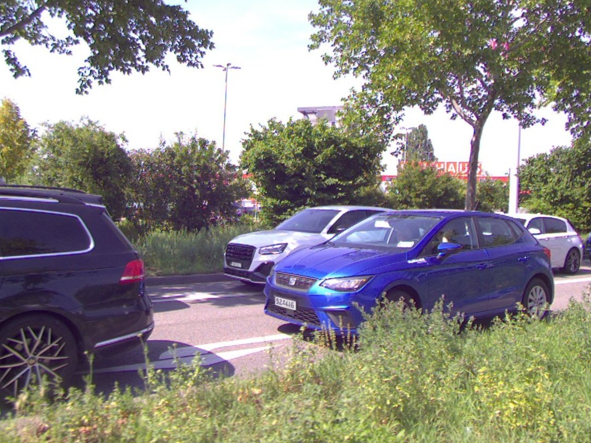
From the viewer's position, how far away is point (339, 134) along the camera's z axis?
75.9ft

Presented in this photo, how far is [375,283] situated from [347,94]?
1722cm

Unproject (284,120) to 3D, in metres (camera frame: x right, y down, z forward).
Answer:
(-0.51, -4.36, 23.72)

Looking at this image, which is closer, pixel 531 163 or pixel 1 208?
pixel 1 208

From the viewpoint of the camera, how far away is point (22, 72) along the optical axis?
10600 millimetres

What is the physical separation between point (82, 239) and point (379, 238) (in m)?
4.68

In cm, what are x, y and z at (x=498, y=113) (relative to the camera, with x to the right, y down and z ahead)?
(732, -380, 2035)

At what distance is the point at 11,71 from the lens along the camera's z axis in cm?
1078

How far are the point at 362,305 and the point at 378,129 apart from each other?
17.6 m

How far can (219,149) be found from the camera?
2064cm

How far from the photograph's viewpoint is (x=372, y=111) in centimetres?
2136

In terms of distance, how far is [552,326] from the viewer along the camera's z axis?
5.63 m

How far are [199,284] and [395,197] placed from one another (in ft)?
65.3

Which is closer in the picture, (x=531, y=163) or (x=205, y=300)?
(x=205, y=300)

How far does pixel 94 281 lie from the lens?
4.00 m

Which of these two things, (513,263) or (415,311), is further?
(513,263)

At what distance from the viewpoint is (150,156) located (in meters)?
18.9

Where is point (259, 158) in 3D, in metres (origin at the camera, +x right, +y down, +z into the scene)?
(-1.47, -2.46, 21.41)

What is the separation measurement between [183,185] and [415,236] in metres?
14.6

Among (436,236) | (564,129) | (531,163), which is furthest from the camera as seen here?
(531,163)

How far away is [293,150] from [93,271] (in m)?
17.1

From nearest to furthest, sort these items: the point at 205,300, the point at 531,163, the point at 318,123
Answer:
the point at 205,300, the point at 318,123, the point at 531,163

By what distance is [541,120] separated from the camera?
20569 mm
